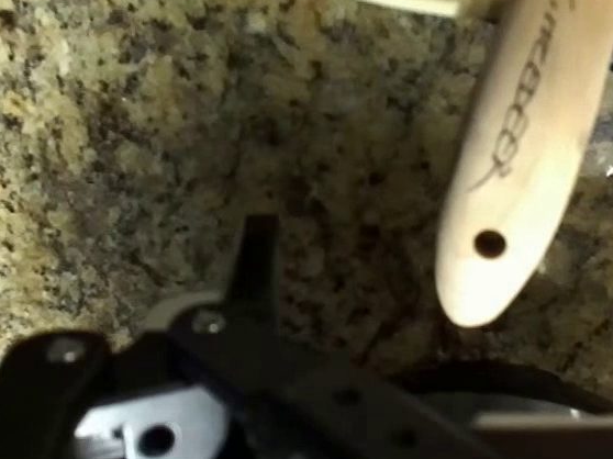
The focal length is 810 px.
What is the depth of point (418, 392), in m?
0.29
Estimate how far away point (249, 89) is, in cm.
30.1
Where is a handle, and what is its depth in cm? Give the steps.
Pixel: (537, 102)
Edges: (501, 25), (609, 61)
Size in pixels = √((609 − 501)² + (61 − 25)²) = 114 px
Real size ≈ 2.0 cm
Depth = focal length × real size / size in pixels = 810 × 2.0 / 114 = 14.2 cm
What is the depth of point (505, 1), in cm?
15.7
